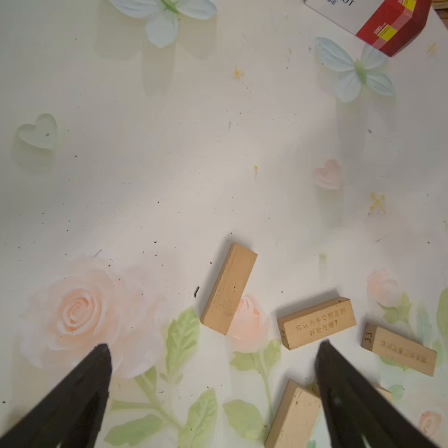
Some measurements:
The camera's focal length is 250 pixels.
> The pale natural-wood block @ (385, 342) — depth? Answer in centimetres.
25.5 cm
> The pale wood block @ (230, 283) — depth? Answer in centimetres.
23.8 cm
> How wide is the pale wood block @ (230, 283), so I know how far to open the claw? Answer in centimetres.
2.7 cm
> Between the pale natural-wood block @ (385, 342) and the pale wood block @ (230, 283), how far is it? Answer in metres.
0.170 m
